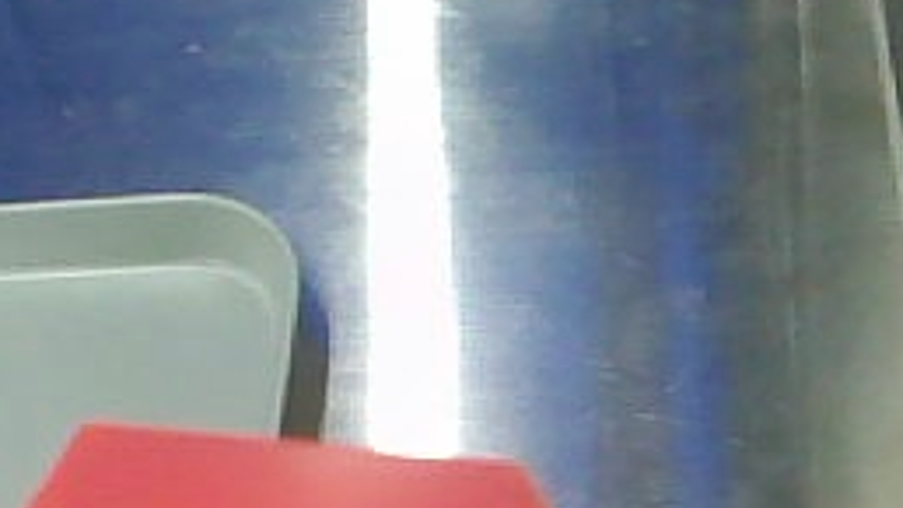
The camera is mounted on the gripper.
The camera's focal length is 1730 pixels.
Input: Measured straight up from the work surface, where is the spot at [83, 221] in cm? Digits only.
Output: 2.1
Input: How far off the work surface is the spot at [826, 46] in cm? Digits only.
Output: 0.0
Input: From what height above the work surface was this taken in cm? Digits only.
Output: 29.8
